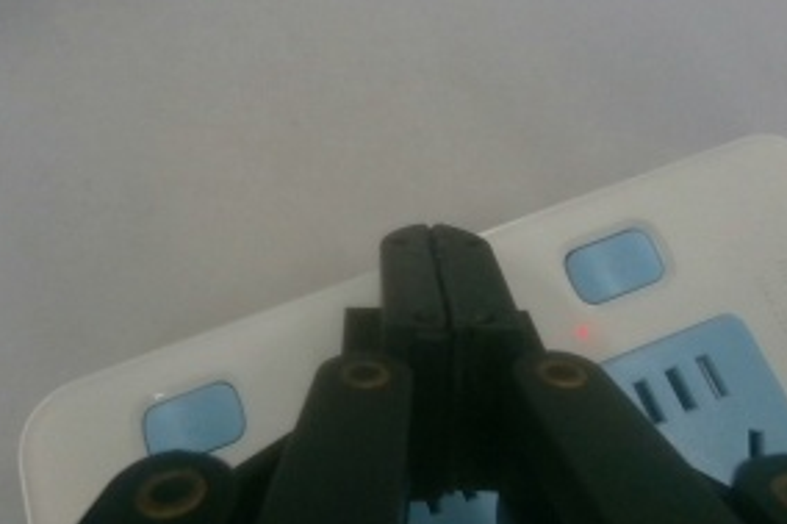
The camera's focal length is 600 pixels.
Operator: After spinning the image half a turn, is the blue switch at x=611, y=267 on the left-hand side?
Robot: yes
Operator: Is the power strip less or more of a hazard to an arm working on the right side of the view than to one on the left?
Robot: more
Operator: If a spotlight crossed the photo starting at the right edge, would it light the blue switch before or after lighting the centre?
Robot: before
